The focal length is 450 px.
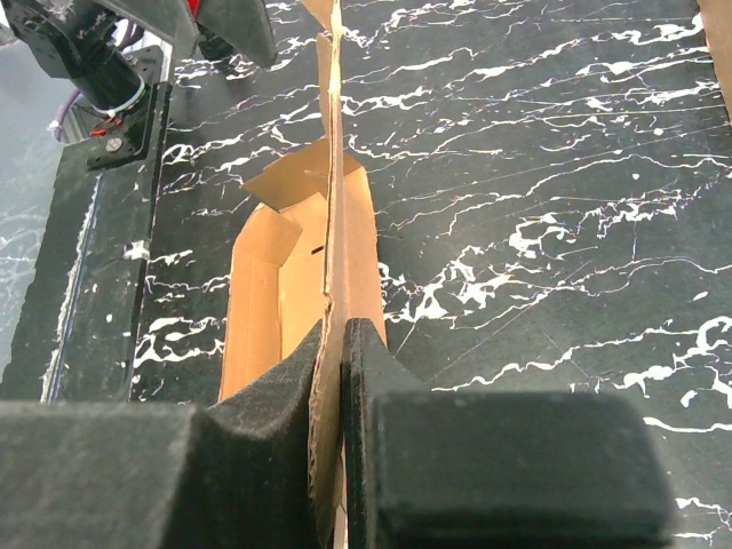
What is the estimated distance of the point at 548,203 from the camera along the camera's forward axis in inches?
13.50

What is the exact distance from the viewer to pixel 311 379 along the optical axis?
96mm

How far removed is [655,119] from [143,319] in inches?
17.72

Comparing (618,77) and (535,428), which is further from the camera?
(618,77)

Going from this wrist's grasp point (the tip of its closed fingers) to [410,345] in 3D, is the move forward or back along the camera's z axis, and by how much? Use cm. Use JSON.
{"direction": "forward", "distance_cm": 16.5}

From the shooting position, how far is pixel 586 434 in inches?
1.30

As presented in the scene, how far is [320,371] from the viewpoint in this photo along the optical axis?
0.327 ft

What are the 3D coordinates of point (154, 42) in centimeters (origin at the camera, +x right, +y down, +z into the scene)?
(-28.0, -31.2, 58.8)

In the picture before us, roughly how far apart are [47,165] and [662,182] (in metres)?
0.621

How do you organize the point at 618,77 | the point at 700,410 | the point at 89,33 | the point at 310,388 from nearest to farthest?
the point at 310,388 < the point at 700,410 < the point at 618,77 < the point at 89,33

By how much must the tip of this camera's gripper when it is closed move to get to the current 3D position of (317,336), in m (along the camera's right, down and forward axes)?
(-0.005, -0.001, -0.026)

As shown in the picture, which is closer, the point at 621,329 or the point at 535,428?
the point at 535,428

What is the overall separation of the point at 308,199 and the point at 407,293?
0.112 meters

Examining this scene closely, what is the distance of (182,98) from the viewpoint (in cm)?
51.5

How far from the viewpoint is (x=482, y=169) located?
0.371 m

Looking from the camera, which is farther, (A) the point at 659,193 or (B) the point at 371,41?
(B) the point at 371,41

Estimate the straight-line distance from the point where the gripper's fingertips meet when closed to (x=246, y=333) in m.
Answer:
0.177

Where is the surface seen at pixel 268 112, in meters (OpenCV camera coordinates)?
(-0.103, -0.173, 0.467)

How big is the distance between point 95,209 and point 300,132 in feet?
0.744

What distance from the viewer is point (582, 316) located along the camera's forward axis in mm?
297

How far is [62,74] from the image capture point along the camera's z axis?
45.5cm

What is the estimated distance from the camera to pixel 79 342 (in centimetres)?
38.5

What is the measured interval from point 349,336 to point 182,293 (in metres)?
0.296

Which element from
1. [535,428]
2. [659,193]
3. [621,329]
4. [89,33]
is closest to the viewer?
[535,428]

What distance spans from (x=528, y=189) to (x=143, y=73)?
1.589ft

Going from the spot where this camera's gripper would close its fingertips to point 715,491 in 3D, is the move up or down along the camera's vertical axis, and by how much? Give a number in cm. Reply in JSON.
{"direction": "down", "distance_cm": 9.6}

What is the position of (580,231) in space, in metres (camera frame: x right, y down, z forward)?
(0.155, -0.034, 0.326)
